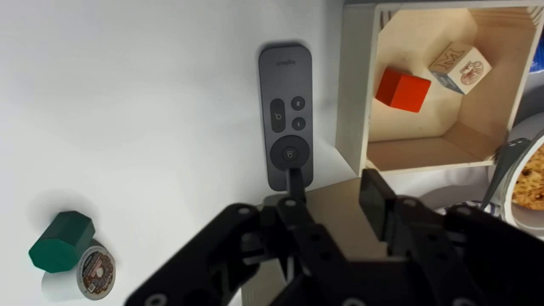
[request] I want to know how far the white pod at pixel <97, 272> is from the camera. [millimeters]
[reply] 300 mm
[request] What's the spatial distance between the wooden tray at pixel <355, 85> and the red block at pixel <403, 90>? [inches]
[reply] 1.8 in
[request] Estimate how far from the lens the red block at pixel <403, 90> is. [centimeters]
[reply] 26.0 cm
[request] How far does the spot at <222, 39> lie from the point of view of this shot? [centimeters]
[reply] 25.3 cm
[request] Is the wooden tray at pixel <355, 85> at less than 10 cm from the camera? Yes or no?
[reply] no
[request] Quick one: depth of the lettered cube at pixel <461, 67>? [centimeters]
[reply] 25.8 cm
